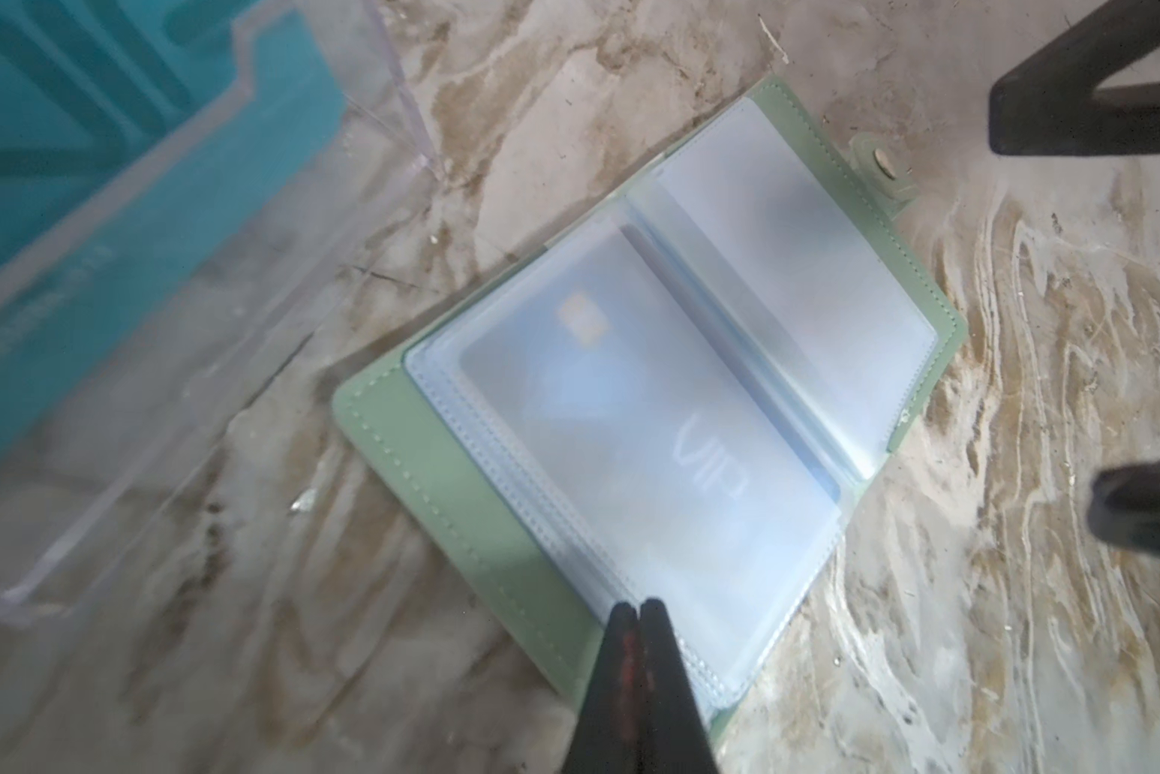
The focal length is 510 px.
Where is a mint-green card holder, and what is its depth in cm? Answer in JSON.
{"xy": [425, 434], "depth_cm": 10.1}
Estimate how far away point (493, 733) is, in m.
0.10
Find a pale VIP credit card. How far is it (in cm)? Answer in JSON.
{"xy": [629, 420], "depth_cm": 11.5}
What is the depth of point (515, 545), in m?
0.10
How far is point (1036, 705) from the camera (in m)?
0.15
